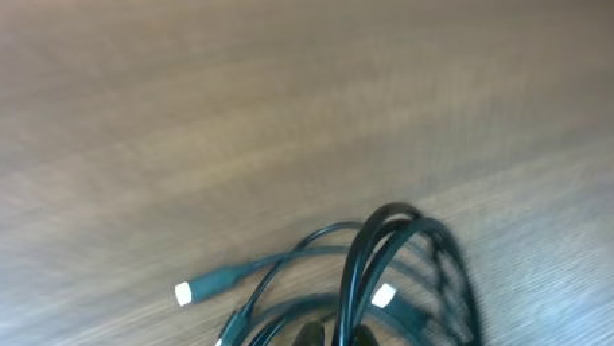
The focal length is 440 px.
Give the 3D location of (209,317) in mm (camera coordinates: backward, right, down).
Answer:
(-219, -48, 72)

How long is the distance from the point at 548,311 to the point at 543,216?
0.198ft

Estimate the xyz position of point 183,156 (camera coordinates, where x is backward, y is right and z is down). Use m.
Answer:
(-0.258, -0.070, -0.009)

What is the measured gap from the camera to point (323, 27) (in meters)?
0.316

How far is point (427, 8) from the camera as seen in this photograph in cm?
33.8

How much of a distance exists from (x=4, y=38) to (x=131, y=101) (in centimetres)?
9.0

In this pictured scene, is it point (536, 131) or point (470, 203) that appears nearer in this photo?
point (470, 203)

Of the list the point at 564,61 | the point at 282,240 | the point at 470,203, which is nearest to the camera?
the point at 282,240

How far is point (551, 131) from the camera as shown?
297 millimetres

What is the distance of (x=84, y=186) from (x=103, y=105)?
5.3cm

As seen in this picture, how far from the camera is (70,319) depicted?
0.699 ft

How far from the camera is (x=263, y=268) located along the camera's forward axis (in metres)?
0.233

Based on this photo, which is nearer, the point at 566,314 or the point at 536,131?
the point at 566,314

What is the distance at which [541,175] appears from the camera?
0.278 metres

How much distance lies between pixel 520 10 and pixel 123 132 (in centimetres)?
31.5

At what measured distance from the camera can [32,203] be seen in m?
0.238

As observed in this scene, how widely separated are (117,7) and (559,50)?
12.87 inches

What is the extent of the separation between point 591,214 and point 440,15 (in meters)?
0.183

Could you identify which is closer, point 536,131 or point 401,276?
point 401,276

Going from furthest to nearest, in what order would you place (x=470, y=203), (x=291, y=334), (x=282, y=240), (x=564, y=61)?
(x=564, y=61) → (x=470, y=203) → (x=282, y=240) → (x=291, y=334)

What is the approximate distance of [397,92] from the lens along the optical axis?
0.297 metres

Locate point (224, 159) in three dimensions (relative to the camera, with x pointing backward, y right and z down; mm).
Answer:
(-261, -48, -8)

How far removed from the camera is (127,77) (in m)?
0.280
